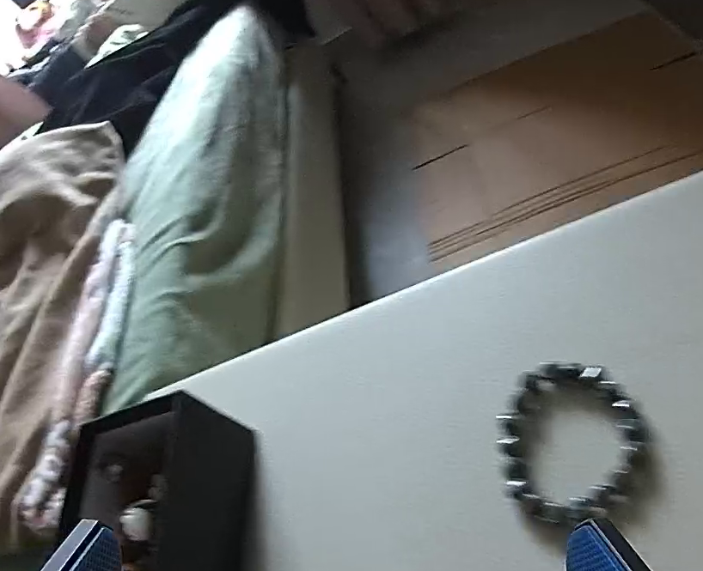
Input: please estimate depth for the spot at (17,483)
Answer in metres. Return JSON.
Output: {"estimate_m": 0.356}
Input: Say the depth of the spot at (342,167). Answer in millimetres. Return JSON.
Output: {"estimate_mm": 1273}
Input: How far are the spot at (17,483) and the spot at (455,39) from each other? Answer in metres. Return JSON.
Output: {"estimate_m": 1.422}
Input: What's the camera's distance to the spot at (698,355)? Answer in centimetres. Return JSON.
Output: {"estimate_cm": 17.9}
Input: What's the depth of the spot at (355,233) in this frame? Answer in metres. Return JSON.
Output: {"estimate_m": 1.101}
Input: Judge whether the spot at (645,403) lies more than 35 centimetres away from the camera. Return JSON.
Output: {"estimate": false}
